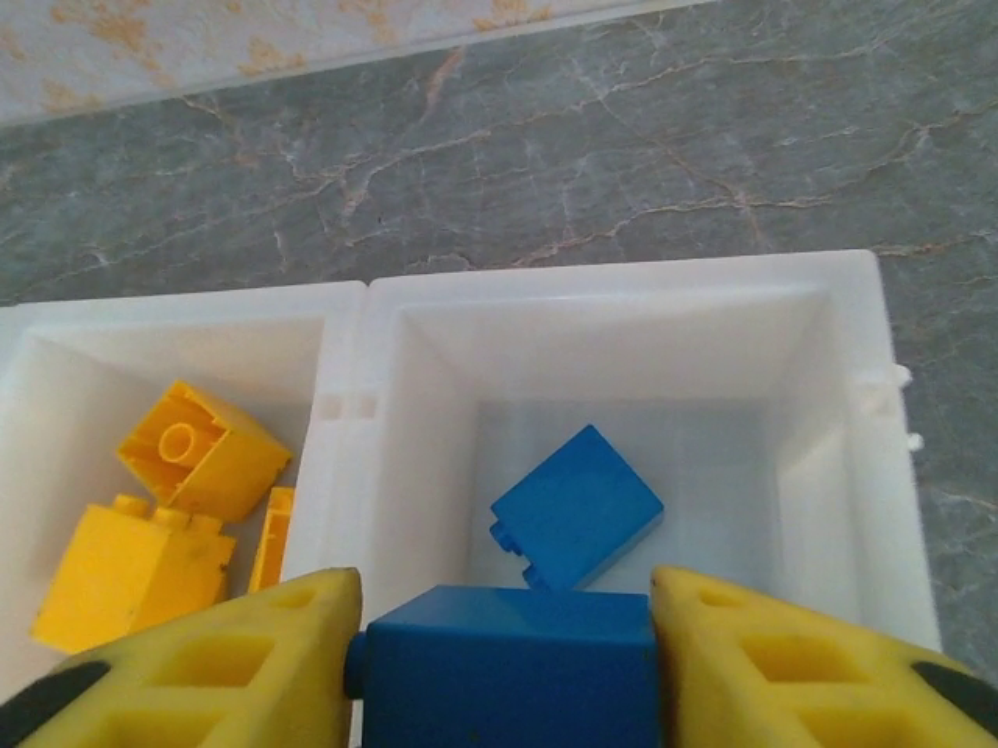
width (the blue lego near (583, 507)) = 3.8 cm
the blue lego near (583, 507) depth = 17.0 cm
